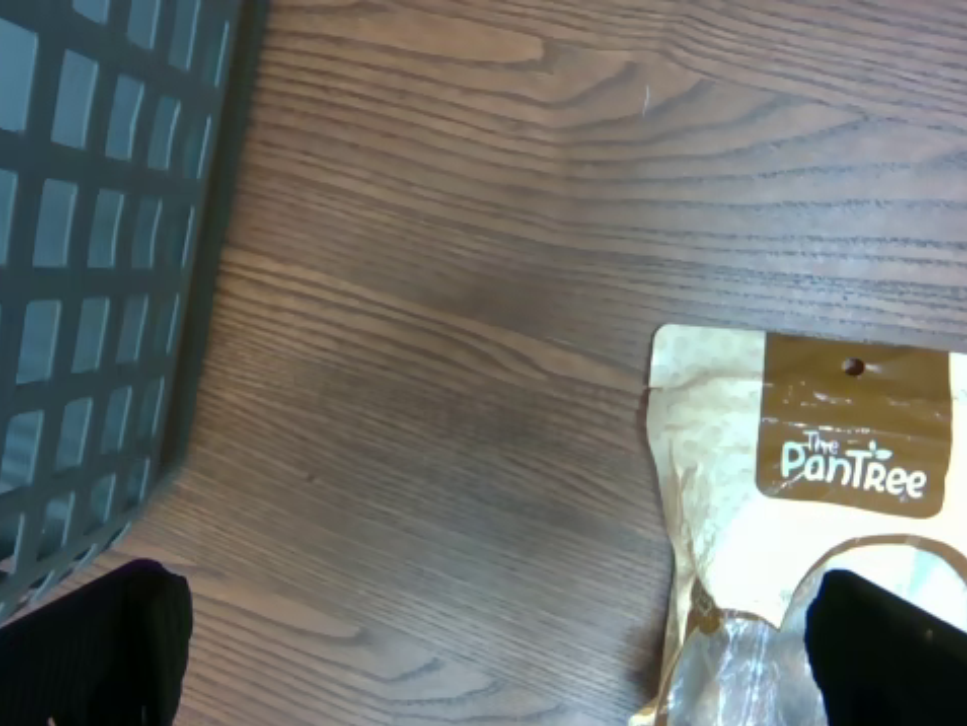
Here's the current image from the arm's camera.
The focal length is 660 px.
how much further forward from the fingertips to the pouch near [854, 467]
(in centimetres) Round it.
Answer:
Around 13 centimetres
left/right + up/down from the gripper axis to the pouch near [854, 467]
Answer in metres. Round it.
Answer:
Right: 0.14 metres / down: 0.07 metres
